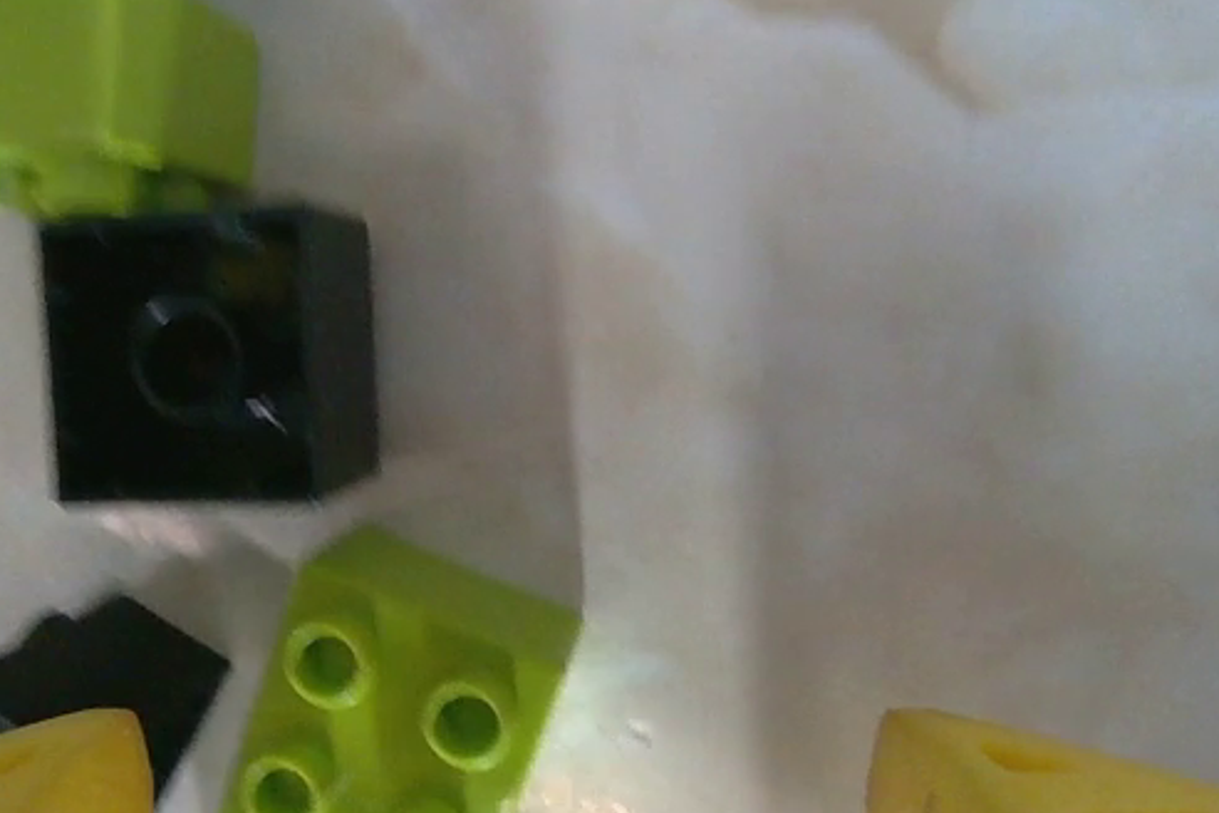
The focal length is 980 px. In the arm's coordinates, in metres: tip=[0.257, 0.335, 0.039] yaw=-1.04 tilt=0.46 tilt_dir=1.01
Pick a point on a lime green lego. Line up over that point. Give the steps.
Lime green lego: pixel (415, 667)
Going straight down, the gripper lands at: (527, 730)
Offset right in the picture ≈ -0.012 m
Offset up in the picture ≈ 0.006 m
Picture right, in the arm's axes = (cos(yaw), sin(yaw)) = (cos(-1.04), sin(-1.04)) = (0.506, -0.862)
Picture up, in the arm's axes = (-sin(yaw), cos(yaw)) = (0.862, 0.506)
Move = offset right · picture right + offset up · picture up = -0.012 · (0.506, -0.862) + 0.006 · (0.862, 0.506) = (-0.001, 0.013) m
Target = tip + move = (0.257, 0.335) + (-0.001, 0.013) = (0.256, 0.348) m
Distance to move = √((-0.001)² + 0.013²) = 0.013 m
Lined up to begin with (within 0.02 m)? 0.013 < 0.02, so yes
